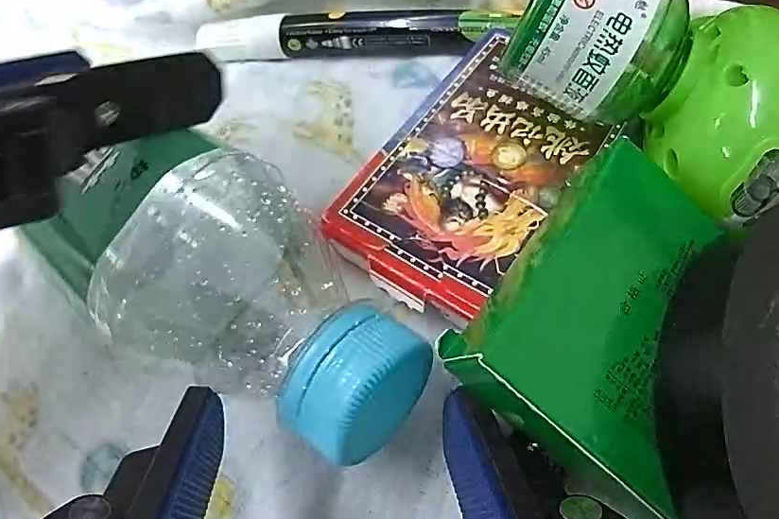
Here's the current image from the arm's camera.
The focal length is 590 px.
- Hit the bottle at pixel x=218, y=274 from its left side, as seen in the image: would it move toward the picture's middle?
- Yes.
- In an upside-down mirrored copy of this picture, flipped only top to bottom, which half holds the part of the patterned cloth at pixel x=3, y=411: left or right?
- Left.
